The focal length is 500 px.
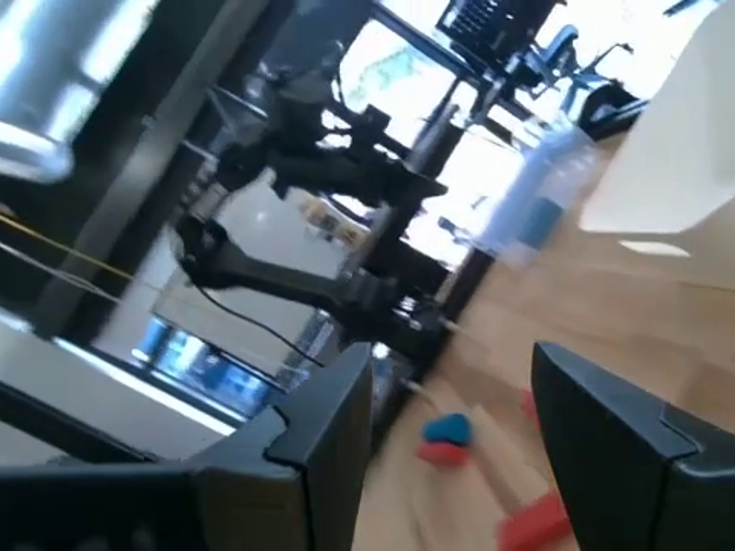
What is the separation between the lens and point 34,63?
104.63 inches

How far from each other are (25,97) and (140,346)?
1.71 metres

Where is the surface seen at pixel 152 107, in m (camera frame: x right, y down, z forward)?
(-1.428, -1.122, 3.433)

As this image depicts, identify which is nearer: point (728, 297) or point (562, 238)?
point (728, 297)

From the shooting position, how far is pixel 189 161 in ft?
11.42

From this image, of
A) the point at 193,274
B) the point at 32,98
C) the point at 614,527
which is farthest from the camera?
the point at 32,98

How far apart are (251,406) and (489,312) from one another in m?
3.33

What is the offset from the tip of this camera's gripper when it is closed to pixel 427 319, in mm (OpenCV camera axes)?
(77, 50, 671)

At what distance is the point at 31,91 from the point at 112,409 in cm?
197.4

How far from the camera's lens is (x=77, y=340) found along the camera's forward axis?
3599mm

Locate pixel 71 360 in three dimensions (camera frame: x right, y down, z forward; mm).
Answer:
(-1966, 567, 3461)

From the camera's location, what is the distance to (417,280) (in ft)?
3.91

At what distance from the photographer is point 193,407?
12.044 feet

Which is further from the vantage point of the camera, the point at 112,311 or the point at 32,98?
the point at 112,311

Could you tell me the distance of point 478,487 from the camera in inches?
17.47

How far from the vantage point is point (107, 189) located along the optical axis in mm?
3461

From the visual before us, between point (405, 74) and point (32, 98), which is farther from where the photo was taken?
point (405, 74)

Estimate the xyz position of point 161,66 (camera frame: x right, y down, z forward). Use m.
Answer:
(-1.362, -1.394, 3.414)

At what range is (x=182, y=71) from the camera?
3.43 meters

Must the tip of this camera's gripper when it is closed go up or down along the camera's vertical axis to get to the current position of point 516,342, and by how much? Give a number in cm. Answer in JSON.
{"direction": "down", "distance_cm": 5.4}

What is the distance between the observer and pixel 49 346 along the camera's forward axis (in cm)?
345.7

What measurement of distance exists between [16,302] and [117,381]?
0.84m

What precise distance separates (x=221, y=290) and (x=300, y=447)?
0.75 metres

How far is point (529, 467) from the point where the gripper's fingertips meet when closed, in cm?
33.2

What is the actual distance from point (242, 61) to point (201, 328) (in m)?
1.85

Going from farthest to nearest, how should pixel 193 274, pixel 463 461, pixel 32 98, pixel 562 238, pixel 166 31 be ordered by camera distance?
pixel 166 31 → pixel 32 98 → pixel 193 274 → pixel 562 238 → pixel 463 461

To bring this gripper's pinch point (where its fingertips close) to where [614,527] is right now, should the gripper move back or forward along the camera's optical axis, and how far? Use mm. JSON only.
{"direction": "back", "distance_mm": 39}
